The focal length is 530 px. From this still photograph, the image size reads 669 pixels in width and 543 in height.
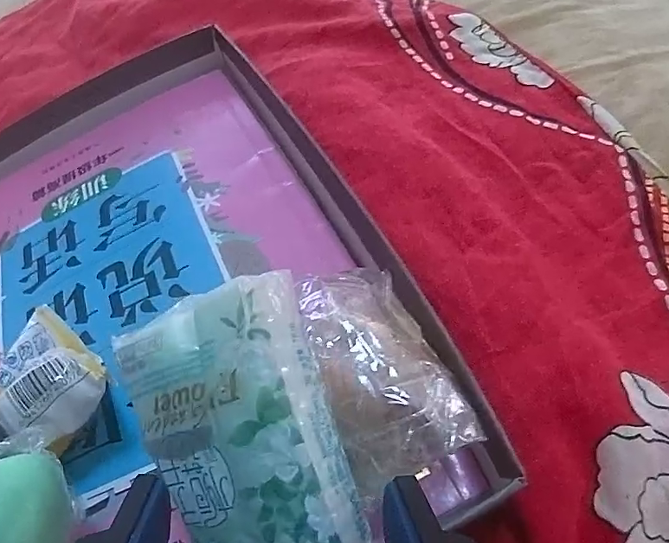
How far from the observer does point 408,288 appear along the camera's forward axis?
0.167 m

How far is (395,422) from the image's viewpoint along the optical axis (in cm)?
13.1

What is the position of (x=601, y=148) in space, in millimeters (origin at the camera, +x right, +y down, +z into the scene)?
(124, -60, 223)

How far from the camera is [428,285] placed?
18.6cm

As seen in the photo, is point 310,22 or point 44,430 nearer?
point 44,430

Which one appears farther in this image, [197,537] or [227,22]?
[227,22]

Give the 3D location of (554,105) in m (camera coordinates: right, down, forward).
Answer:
(0.110, -0.085, 0.244)

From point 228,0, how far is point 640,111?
288mm

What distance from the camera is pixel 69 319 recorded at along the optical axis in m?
0.219

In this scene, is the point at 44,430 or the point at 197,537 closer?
the point at 197,537

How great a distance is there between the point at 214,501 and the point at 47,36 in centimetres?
51.9

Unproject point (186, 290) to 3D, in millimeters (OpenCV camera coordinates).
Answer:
(-61, 7, 217)

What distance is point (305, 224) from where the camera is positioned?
0.750ft

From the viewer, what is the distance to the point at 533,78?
0.259m

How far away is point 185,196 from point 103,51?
22.7 centimetres

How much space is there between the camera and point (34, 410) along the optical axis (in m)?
0.154

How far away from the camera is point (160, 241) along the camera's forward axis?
23.6 cm

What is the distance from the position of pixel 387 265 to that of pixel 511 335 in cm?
4.8

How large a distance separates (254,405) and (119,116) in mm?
259

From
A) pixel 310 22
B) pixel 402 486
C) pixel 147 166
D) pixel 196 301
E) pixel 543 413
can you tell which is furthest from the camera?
pixel 310 22

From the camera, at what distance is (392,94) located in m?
0.275

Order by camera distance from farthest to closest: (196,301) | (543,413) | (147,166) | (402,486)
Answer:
(147,166)
(543,413)
(196,301)
(402,486)

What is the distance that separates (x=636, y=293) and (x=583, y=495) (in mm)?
82
